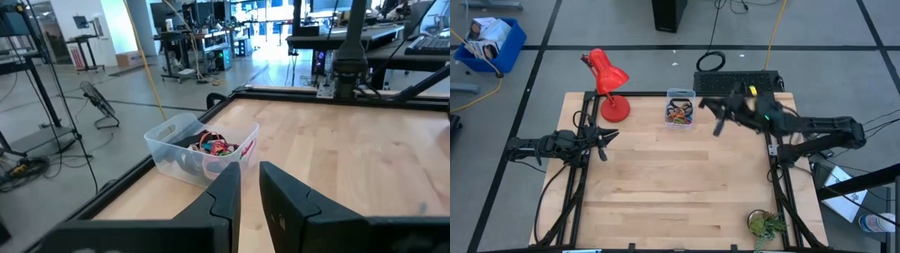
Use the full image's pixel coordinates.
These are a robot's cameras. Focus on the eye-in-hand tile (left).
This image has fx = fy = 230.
Is the point at column 30, row 166 less than 3 m from the camera?
Yes
Is the point at column 248, row 24 less than 10 m from the camera?
Yes
Is the point at column 376, row 210 less than 0.19 m from the camera?
No
